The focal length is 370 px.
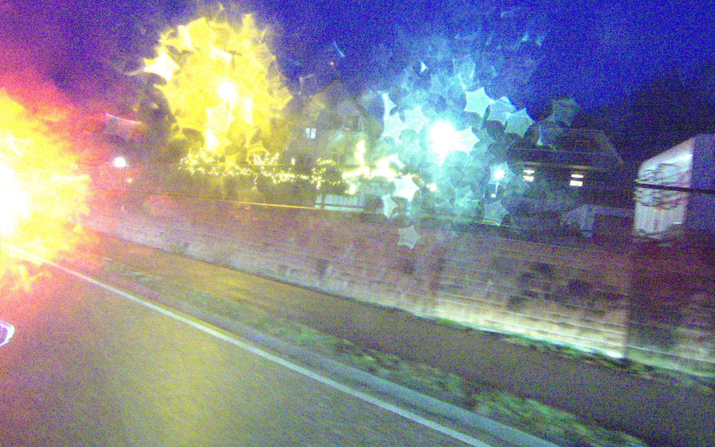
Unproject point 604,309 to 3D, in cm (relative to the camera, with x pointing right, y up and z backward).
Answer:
(408, -121, -613)

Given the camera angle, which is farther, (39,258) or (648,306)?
(39,258)

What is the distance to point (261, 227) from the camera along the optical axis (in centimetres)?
923

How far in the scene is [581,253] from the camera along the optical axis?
6.28 meters

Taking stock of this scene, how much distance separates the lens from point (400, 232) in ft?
23.7

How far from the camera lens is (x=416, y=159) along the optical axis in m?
7.25

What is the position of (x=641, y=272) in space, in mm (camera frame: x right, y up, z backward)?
(4691, -627, -6107)

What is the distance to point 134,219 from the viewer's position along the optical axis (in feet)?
41.2

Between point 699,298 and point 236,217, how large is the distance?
31.7 feet

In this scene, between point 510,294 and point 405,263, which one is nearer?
point 510,294

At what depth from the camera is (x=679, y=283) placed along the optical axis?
5961 millimetres

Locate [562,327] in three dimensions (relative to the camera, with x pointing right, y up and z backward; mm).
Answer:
(3436, -1528, -6221)

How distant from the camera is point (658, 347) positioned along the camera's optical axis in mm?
5899

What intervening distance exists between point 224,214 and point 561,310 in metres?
8.29

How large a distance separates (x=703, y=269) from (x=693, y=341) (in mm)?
1130

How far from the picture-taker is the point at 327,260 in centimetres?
806

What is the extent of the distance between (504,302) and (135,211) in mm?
12004

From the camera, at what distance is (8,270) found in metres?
6.48

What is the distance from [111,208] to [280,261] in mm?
8825

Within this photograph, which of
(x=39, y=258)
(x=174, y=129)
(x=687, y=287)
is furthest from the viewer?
(x=174, y=129)

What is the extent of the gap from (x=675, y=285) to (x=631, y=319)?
86 cm

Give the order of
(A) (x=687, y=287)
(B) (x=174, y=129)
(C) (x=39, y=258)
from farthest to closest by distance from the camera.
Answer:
(B) (x=174, y=129), (C) (x=39, y=258), (A) (x=687, y=287)

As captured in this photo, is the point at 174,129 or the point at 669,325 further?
the point at 174,129
